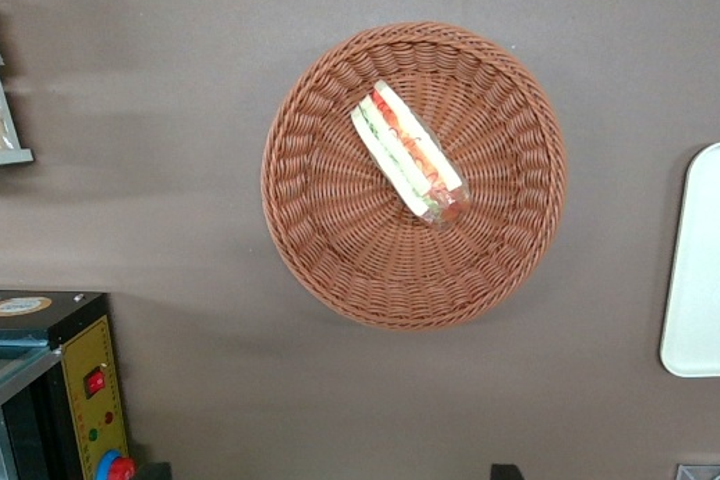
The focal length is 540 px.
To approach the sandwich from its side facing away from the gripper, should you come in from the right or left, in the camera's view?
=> right
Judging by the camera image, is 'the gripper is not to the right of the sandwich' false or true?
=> true
